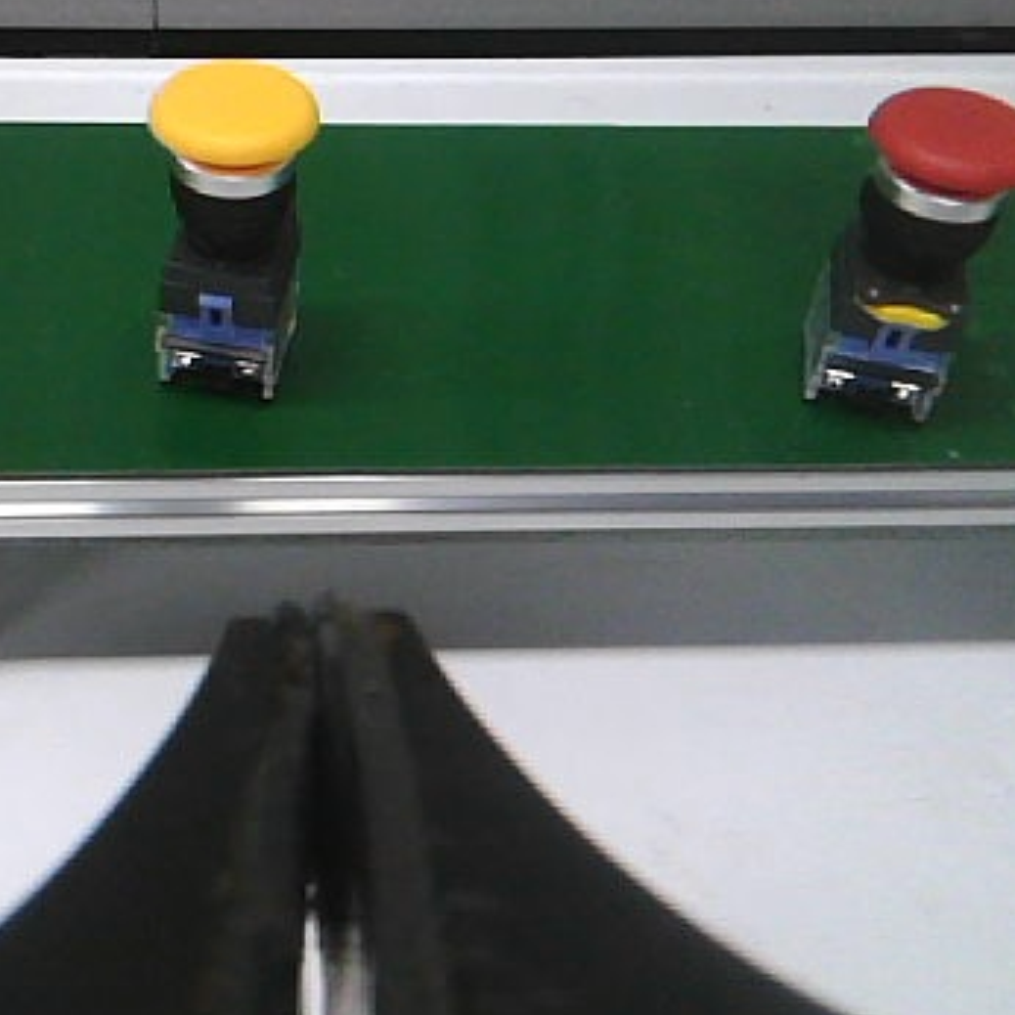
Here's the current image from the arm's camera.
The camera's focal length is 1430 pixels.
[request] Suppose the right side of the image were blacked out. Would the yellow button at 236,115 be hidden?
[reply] no
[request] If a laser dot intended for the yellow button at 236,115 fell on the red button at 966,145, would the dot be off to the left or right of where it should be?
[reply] right
